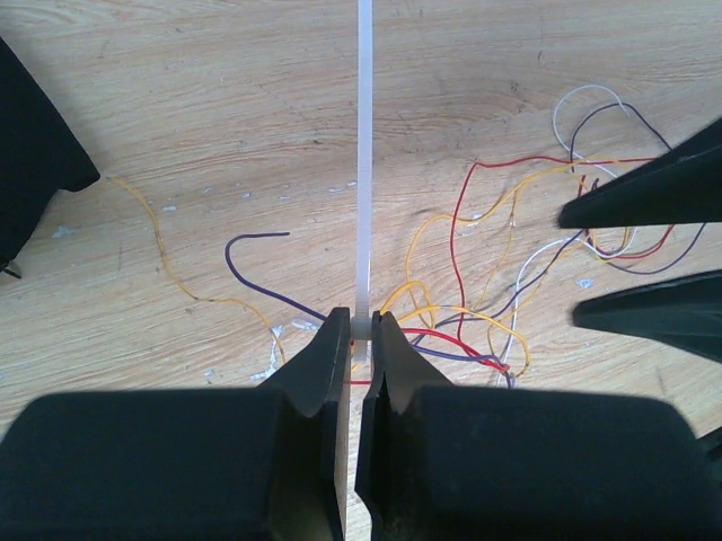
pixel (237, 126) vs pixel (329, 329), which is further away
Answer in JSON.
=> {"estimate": "pixel (237, 126)"}
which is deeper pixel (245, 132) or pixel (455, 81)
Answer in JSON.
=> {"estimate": "pixel (455, 81)"}
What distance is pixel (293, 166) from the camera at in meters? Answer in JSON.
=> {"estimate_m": 0.327}
